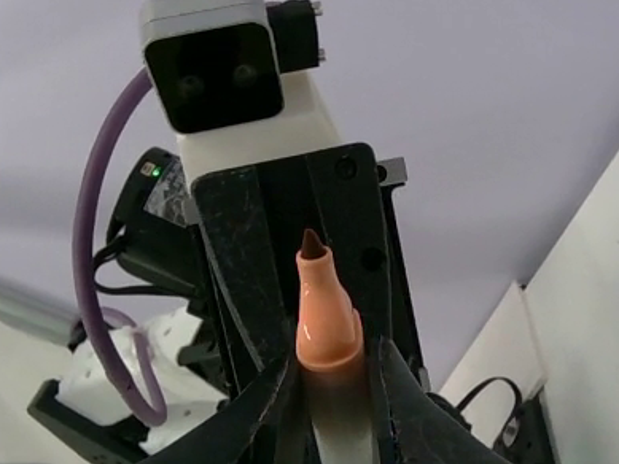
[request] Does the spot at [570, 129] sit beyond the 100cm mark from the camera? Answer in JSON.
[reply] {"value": false}
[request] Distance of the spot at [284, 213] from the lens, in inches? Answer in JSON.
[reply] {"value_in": 8}
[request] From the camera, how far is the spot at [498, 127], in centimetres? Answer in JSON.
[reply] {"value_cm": 62}
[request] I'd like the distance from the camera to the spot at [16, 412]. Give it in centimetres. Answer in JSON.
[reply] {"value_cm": 89}
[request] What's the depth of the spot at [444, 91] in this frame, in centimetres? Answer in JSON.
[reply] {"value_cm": 62}
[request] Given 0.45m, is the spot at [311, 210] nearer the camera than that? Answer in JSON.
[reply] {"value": true}
